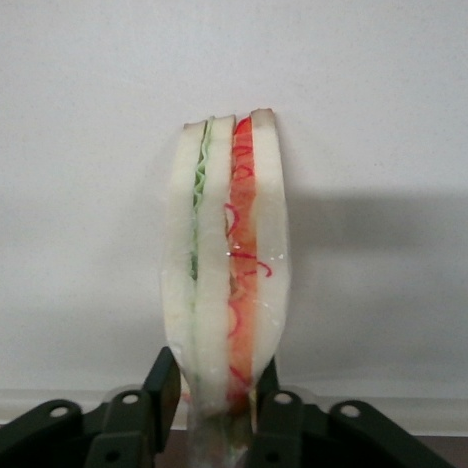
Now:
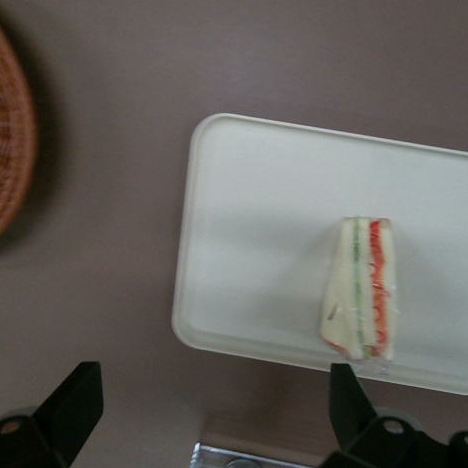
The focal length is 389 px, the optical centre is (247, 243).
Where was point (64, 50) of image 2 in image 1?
out of view
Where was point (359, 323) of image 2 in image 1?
[195, 356]
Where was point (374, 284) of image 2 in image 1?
[233, 249]
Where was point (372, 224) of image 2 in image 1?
[237, 127]
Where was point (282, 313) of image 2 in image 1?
[123, 337]
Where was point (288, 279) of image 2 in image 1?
[114, 272]
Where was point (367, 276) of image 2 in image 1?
[221, 235]
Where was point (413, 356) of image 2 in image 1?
[386, 377]
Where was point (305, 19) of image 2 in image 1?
out of view
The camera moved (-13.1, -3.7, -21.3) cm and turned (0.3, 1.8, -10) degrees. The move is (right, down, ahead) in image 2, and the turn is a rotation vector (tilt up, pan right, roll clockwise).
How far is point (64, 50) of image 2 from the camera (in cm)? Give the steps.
Match in image 1: out of view, so can't triangulate
Depth by eye ≈ 38.8 cm
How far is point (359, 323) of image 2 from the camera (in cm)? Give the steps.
Match in image 1: (195, 356)
Lens distortion: small
Without the rotation = (195, 356) rotated by (-0.3, -1.8, 10) degrees = (163, 347)
Disparity in x = 163 - 359 = -196 px
Pixels from centre = 163 - 247 = -84 px
Depth = (focal length · move right - pixels from centre · move ahead) / disparity = (389 · (-13.1) - (-84) · (-21.3)) / (-196) = (-5095.9 - 1789.2) / (-196) = -6885.1 / (-196) = 35.1 cm
